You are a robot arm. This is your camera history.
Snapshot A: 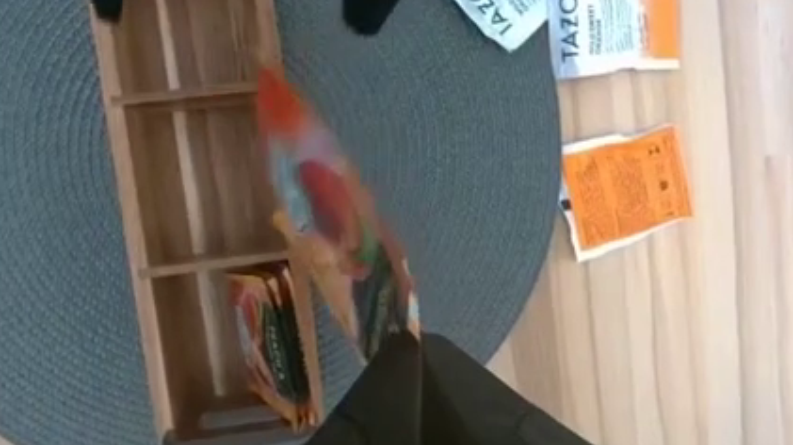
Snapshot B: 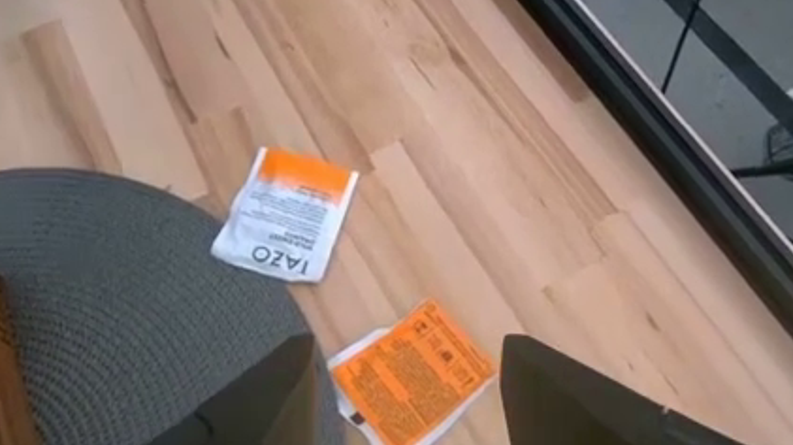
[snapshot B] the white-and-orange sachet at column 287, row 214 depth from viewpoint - 0.349 m
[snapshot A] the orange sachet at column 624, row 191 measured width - 0.074 m
